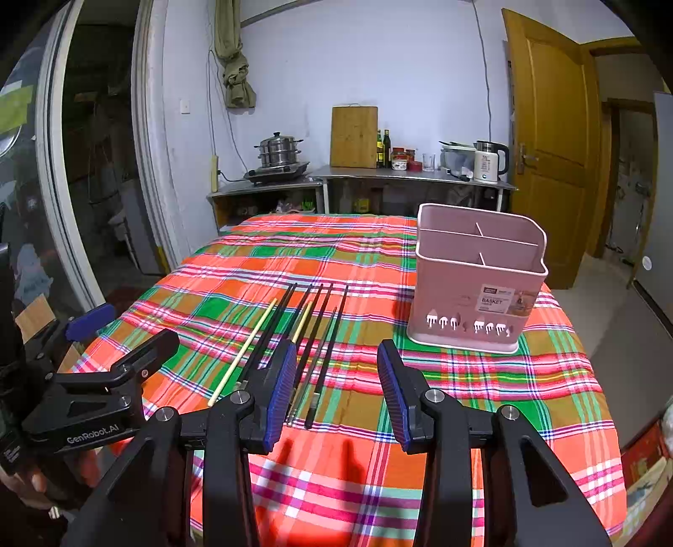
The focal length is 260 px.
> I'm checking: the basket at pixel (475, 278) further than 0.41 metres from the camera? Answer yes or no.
No
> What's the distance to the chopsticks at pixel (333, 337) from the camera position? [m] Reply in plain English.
The camera is 0.3 metres from the chopsticks at pixel (333, 337).
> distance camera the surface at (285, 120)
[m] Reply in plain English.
Close to 1.6 metres.
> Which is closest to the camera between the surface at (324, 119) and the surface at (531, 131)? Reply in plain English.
That's the surface at (531, 131).
